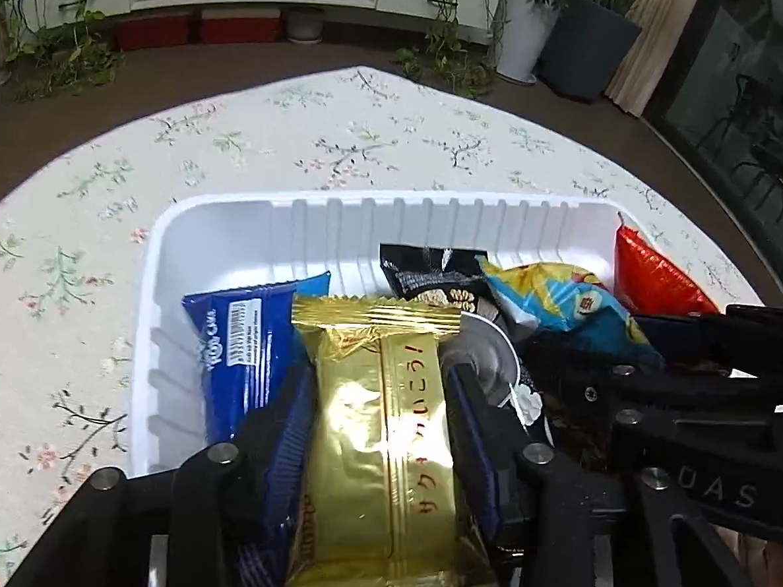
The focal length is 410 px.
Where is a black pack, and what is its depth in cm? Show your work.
Position in the image: (432, 272)
Opposite edges: (380, 259), (488, 286)
Apparent span = sqrt((488 - 380)^2 + (286 - 259)^2) = 111 px
Physical span: about 4.4 cm
Depth = focal length * physical span / apparent span = 410 * 4.4 / 111 = 16.3 cm
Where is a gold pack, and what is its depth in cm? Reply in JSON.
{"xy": [373, 457], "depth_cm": 8.8}
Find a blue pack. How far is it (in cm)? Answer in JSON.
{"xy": [241, 351], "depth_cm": 11.9}
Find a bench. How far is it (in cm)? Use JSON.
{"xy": [30, 312], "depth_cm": 13.8}
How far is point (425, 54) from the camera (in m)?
1.567
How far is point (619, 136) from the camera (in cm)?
169.3
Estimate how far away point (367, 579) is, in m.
0.070
